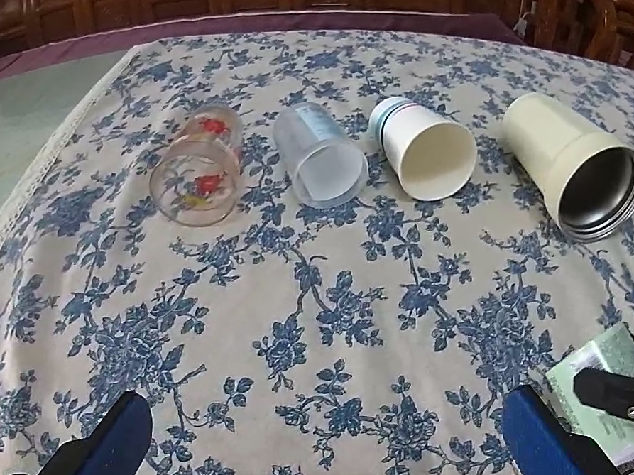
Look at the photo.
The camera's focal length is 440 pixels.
**Question:** Would the cream steel tumbler appear on the right or left if this photo were shown unmirrored?
**Answer:** Right.

**Question:** Suppose the cream steel tumbler were placed in the green cup near (x=575, y=375)'s spot. Would it appear larger in the camera image than it does now?
**Answer:** Yes.

**Question:** If you extend the line from the cream steel tumbler through the white paper cup near (x=425, y=148) beyond the white paper cup near (x=425, y=148), does it keep heading right or left horizontally?
**Answer:** Left.

**Question:** If the green cup near (x=575, y=375) and the white paper cup near (x=425, y=148) were packed in a box in reverse order from how the photo shows them, which side would the green cup near (x=575, y=375) be on, left or right?
**Answer:** Left.

**Question:** Is the green cup near (x=575, y=375) most distant from the right or left edge of the photo?
**Answer:** Left.

**Question:** Relative to the cream steel tumbler, does the green cup near (x=575, y=375) belong to the background or the foreground of the shot?
**Answer:** The foreground.

